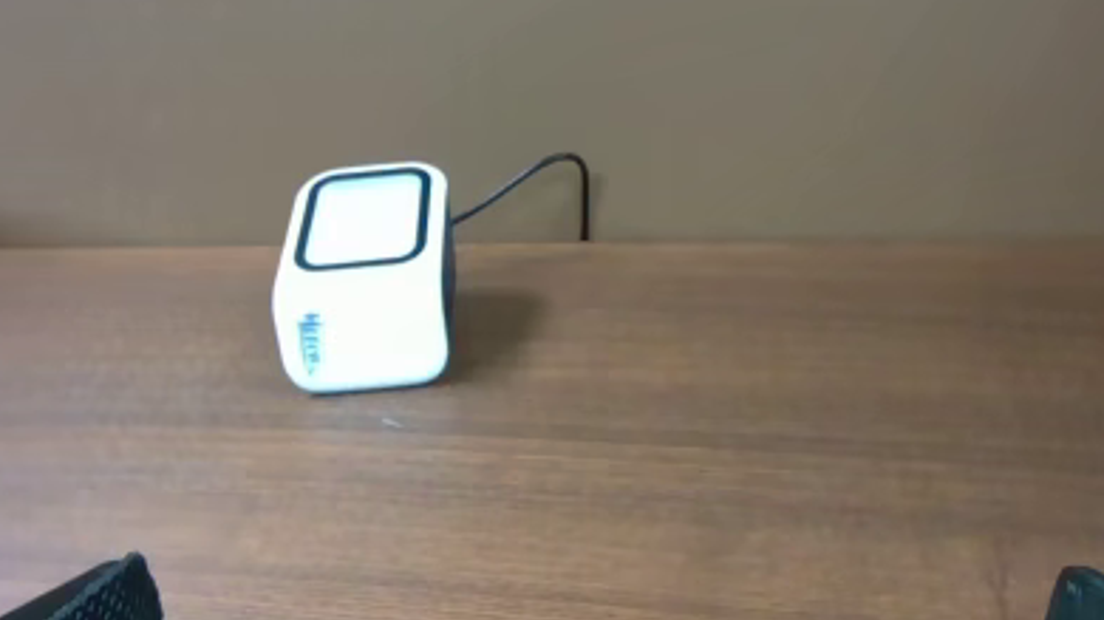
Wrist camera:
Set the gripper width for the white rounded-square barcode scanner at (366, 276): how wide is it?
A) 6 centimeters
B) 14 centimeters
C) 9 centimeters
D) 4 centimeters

C)

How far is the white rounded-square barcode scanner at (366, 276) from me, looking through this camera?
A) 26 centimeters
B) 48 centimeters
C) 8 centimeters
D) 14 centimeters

B)

